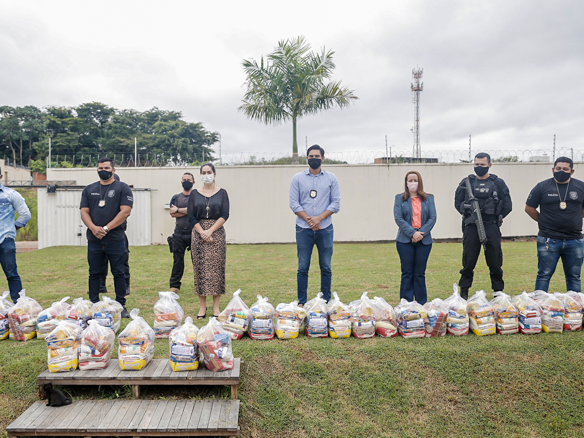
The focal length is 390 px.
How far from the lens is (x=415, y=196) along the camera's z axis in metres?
5.18

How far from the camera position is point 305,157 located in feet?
56.5

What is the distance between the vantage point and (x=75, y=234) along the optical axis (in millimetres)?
14633

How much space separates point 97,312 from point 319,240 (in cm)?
263

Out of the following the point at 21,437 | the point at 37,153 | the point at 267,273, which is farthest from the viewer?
the point at 37,153

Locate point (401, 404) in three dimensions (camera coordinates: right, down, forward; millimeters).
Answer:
(919, 1550, 3317)

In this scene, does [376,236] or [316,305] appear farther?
[376,236]

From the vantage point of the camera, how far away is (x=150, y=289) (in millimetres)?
6508

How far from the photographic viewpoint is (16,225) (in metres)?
4.95

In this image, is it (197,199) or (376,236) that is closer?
(197,199)

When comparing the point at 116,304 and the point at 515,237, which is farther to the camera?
the point at 515,237

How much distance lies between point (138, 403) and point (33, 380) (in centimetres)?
107

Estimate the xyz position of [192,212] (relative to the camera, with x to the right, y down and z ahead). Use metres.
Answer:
(-1.20, -0.08, 4.70)

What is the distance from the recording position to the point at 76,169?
1723cm

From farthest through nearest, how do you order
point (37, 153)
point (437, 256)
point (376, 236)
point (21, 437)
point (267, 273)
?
point (37, 153) > point (376, 236) > point (437, 256) > point (267, 273) > point (21, 437)

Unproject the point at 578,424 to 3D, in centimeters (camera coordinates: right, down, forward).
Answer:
(227, 163, 319)

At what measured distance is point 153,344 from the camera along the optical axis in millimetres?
3462

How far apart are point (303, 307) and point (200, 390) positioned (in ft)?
4.78

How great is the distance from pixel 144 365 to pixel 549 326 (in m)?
4.09

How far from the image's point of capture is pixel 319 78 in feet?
51.4

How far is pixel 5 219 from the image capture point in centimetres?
477

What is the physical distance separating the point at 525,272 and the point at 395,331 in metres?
5.06

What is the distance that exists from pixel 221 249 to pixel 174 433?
2.27m
